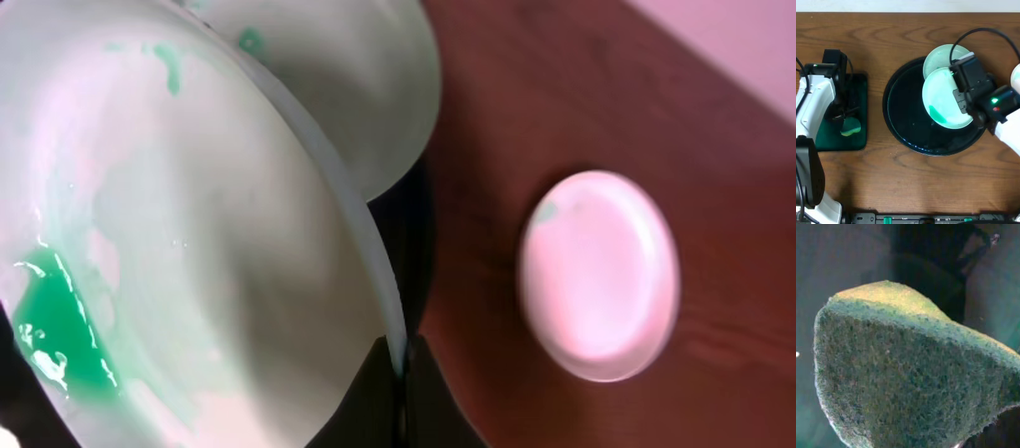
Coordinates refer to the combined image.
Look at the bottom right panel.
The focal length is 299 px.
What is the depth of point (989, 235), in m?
0.129
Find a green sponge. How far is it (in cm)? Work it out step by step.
Position in the image: (912, 391)
Opposite edges: (821, 309), (955, 444)
Span in the image = √((955 - 821)² + (444 - 309)²) = 190 px
True span ≈ 4.9 cm
Distance from the camera = focal length × true span / span in the image = 299 × 4.9 / 190 = 7.7 cm
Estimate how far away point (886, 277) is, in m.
0.138
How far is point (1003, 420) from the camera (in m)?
0.149
